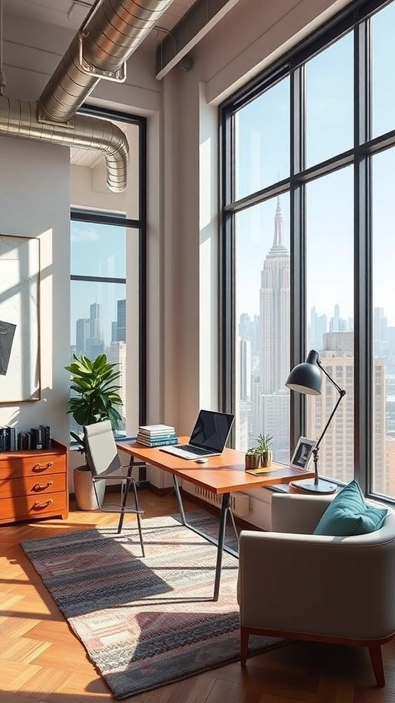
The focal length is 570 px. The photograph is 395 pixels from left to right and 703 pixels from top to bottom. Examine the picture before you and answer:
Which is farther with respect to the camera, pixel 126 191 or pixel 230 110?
pixel 126 191

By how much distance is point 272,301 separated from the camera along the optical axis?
454 cm

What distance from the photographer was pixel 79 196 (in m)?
5.97

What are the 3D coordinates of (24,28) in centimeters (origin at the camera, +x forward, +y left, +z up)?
(495, 150, 280)

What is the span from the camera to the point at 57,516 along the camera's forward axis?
15.7 feet

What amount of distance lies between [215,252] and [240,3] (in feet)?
6.59

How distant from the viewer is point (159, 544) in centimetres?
418

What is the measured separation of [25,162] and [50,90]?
0.79m

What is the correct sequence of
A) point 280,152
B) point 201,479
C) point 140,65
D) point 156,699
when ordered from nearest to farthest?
point 156,699
point 201,479
point 280,152
point 140,65

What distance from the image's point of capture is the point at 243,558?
2.55m

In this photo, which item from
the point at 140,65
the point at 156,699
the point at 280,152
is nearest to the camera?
the point at 156,699

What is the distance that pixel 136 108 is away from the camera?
18.2 ft

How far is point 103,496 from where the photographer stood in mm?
5371

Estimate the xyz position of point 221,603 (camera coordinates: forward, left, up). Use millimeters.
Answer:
(3232, -134, -1426)

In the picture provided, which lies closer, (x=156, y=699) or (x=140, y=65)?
(x=156, y=699)

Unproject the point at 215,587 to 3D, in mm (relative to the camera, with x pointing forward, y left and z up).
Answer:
(3271, -104, -1353)

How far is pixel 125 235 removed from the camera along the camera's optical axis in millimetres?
6020

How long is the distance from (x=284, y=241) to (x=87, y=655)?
3.07 m

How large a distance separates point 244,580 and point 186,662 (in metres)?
0.50

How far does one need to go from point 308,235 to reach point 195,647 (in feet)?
9.15

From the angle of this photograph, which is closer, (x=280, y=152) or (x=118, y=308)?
(x=280, y=152)

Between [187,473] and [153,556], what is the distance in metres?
0.95

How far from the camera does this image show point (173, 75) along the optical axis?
5621mm
